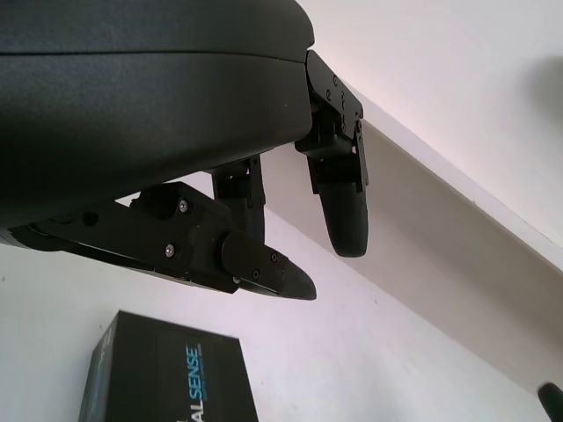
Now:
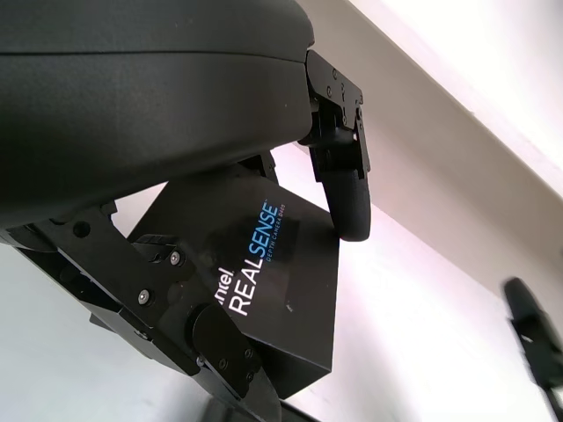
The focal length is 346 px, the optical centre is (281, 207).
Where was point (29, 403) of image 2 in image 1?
out of view
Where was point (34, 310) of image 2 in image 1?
[56, 408]
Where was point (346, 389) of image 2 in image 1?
out of view
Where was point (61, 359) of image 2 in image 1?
out of view
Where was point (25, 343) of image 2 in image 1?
out of view
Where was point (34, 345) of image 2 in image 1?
out of view
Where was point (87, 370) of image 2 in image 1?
out of view
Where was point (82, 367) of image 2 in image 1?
out of view
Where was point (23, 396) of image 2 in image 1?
out of view
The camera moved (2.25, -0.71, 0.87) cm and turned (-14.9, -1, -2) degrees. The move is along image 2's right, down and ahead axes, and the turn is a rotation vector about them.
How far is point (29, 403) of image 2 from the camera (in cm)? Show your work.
In image 1: out of view, so can't triangulate
Depth ≈ 16.9 cm
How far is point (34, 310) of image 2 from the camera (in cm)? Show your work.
In image 1: (56, 408)
Lens distortion: small
Without the rotation = (56, 408) rotated by (14.9, 1, 2) degrees = (82, 293)
Disparity in x = 82 - 34 = 48 px
Pixels from centre = 82 - 281 = -199 px
Depth = (focal length * move right - pixels from centre * move ahead) / disparity = (346 * 2.25 - (-199) * 0.87) / 48 = (778.5 - (-173.13)) / 48 = 951.63 / 48 = 19.8 cm
